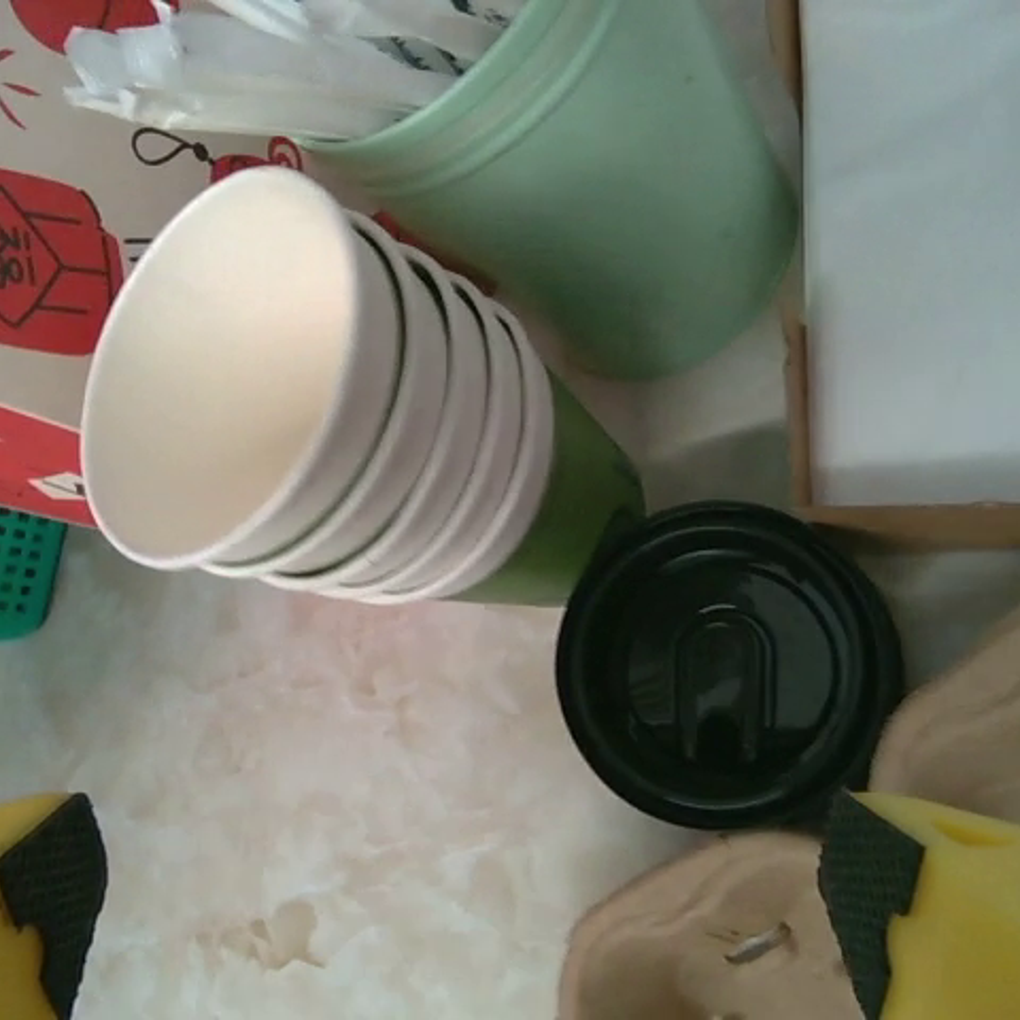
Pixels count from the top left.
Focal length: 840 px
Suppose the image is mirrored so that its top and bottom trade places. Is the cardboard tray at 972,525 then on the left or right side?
Right
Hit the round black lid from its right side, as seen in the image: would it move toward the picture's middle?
Yes
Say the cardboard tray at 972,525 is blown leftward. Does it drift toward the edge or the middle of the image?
The middle
